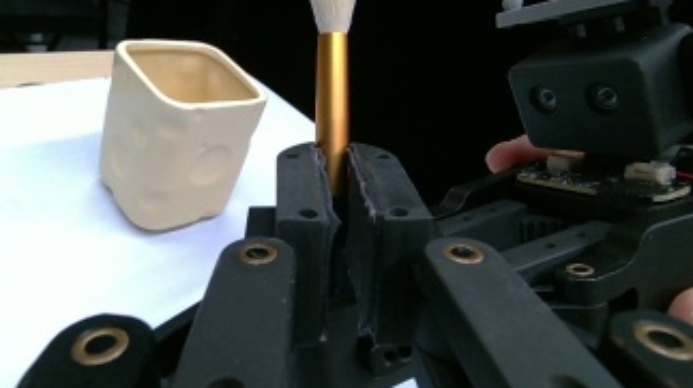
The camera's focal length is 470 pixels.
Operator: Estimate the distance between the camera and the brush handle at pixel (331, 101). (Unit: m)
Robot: 0.111
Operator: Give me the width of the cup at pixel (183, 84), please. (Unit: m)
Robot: 0.097
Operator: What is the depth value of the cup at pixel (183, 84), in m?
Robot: 0.348
